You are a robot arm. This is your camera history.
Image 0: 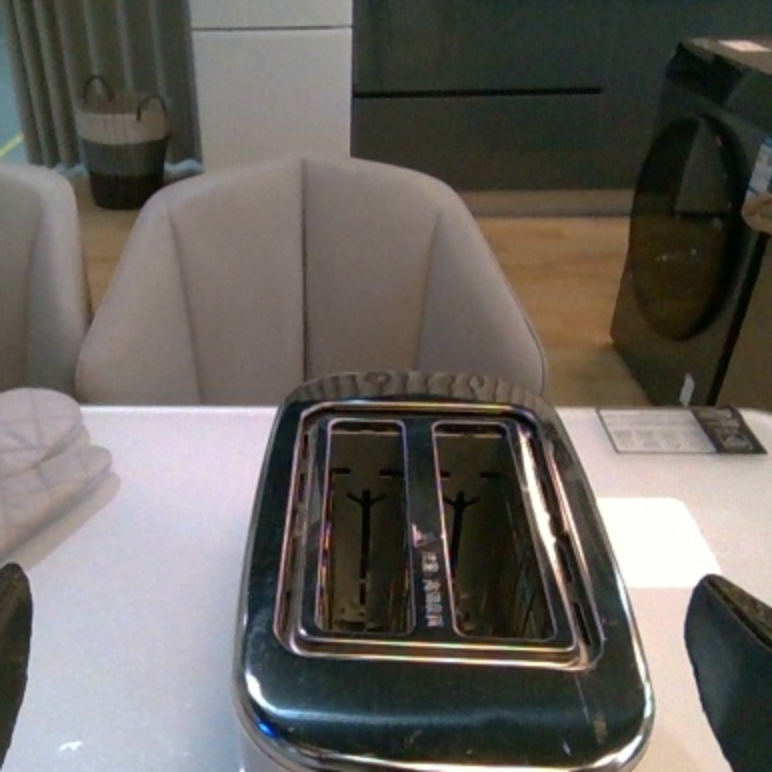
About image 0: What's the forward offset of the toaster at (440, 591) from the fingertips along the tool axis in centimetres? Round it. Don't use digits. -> Sixteen centimetres
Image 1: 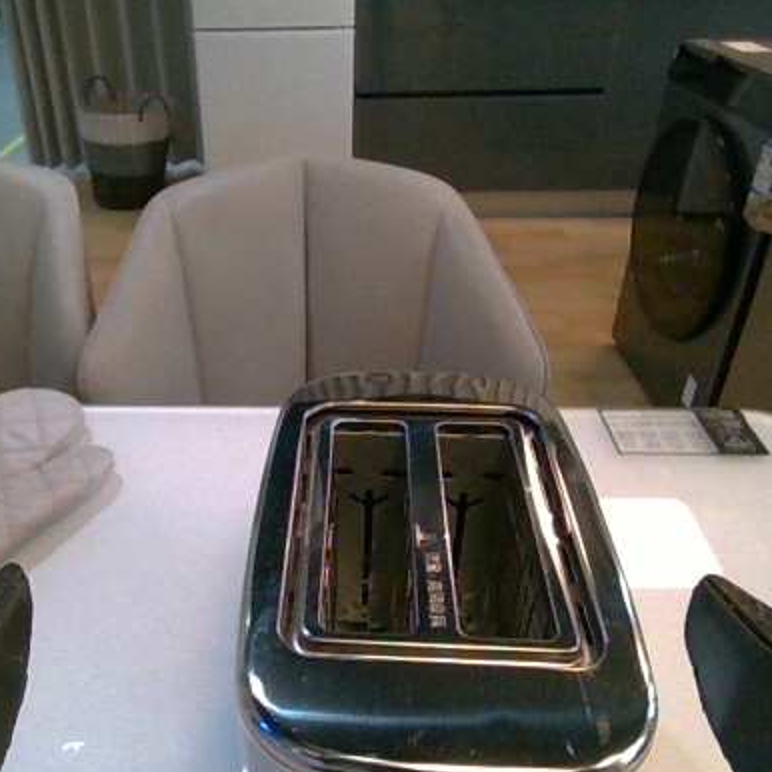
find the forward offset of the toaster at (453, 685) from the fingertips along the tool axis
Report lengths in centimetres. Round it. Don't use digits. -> Eleven centimetres
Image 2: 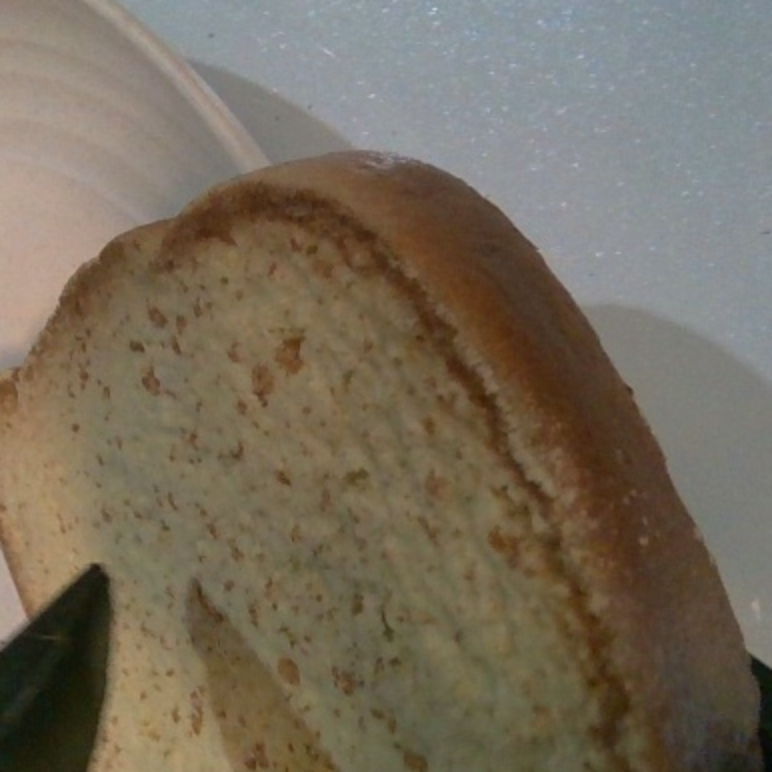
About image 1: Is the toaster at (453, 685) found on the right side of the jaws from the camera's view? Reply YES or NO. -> YES
